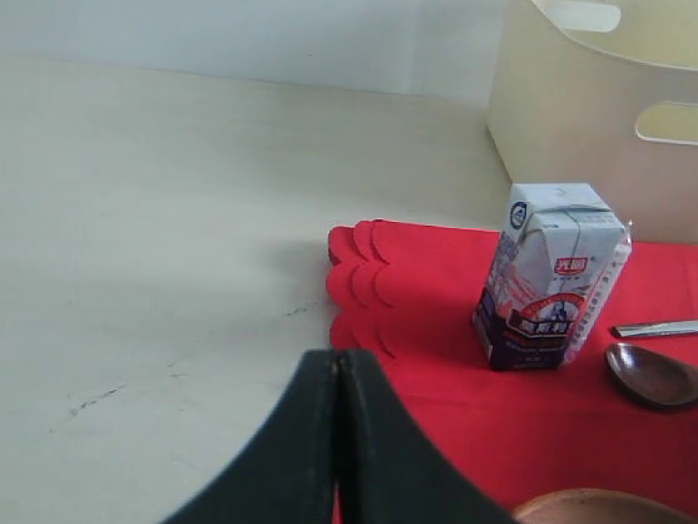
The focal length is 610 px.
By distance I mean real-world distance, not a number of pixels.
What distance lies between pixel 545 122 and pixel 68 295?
35.7cm

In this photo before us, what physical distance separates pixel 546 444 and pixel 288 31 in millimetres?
485

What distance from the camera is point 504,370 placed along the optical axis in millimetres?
355

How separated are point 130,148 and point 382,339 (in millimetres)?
302

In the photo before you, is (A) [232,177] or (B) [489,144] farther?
(B) [489,144]

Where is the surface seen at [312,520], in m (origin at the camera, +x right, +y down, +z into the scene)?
(-0.004, 0.027, 0.066)

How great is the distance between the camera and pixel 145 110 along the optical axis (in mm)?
586

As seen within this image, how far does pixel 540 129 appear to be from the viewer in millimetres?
477

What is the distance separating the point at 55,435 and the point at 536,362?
254 mm

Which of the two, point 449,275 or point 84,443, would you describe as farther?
point 449,275

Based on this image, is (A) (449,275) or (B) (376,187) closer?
(A) (449,275)

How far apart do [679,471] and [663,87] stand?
0.727 feet

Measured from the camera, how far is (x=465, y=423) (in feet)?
1.067

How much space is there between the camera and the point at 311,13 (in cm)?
62.2

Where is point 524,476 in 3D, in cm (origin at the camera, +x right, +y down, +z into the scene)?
(8.4, 10.2, 30.5)

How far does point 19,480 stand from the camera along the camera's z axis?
0.287 metres

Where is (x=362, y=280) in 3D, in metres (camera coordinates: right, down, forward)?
(0.009, 0.012, 0.402)

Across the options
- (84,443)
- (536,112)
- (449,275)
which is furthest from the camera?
(536,112)

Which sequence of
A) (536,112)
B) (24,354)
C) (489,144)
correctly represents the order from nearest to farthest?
(24,354) → (536,112) → (489,144)

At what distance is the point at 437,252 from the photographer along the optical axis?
1.417 ft

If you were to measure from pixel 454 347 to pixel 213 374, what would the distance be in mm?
138

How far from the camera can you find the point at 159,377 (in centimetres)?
33.9

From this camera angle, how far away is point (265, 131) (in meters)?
0.579
